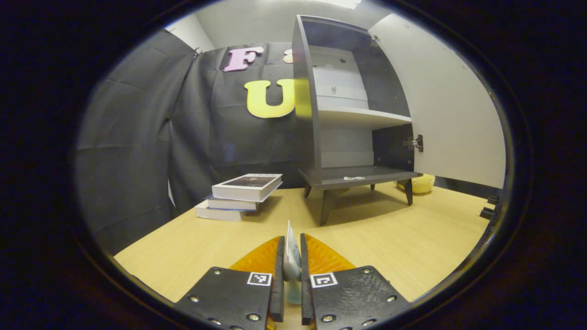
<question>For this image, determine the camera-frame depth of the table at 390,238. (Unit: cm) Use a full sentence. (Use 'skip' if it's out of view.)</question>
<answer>The camera sees the table at 390,238 at a depth of 25.4cm.</answer>
